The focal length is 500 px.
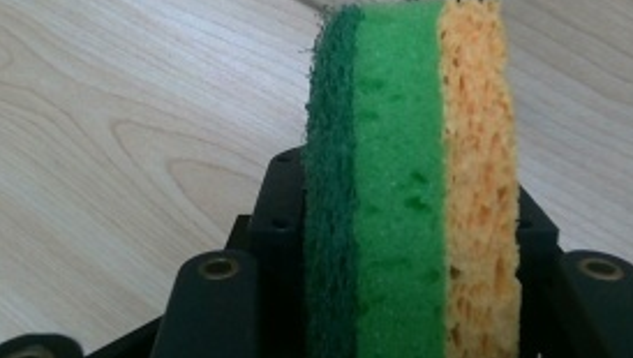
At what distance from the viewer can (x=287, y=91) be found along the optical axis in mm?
194

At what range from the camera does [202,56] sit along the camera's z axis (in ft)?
0.656

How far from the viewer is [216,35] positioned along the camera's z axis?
20.0 cm

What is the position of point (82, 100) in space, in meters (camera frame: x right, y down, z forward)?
(-0.093, -0.032, 0.203)

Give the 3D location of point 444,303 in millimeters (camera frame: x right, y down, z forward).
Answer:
(17, 16, 66)

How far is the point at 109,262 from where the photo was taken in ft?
0.632

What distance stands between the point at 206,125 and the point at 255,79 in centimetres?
2.6

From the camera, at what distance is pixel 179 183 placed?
19.4 cm

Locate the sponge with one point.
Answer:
[412,213]

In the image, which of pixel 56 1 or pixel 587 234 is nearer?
pixel 587 234

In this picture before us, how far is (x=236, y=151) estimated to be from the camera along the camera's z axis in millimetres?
193

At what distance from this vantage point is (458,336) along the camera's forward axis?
66mm

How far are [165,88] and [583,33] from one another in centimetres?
16.4

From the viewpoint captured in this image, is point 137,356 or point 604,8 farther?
point 604,8

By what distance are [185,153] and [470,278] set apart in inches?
5.86

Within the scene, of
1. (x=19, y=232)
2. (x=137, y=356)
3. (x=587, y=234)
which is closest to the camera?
(x=137, y=356)

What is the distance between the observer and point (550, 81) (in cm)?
18.4

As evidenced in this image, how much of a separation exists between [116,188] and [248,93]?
0.204 ft
